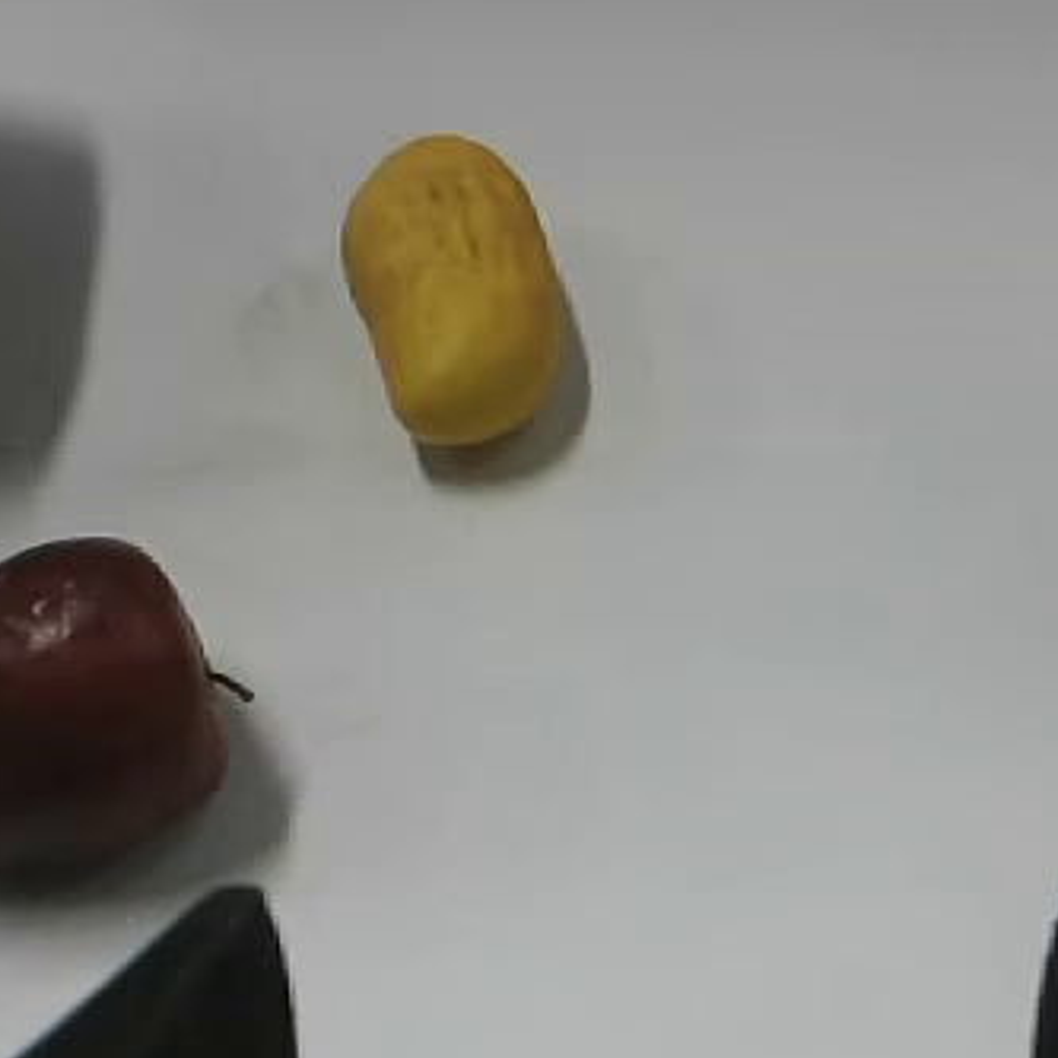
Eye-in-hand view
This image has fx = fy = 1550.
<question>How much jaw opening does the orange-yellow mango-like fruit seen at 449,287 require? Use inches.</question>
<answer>For the orange-yellow mango-like fruit seen at 449,287, the width is 2.4 inches.</answer>
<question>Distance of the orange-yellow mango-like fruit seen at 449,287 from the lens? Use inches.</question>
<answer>The camera is separated from the orange-yellow mango-like fruit seen at 449,287 by 18.4 inches.</answer>
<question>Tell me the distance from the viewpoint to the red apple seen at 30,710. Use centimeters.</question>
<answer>The depth of the red apple seen at 30,710 is 35.2 centimeters.</answer>
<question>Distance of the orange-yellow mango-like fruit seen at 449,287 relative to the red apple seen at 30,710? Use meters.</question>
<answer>The vector from the red apple seen at 30,710 to the orange-yellow mango-like fruit seen at 449,287 has a length of 0.186 meters.</answer>
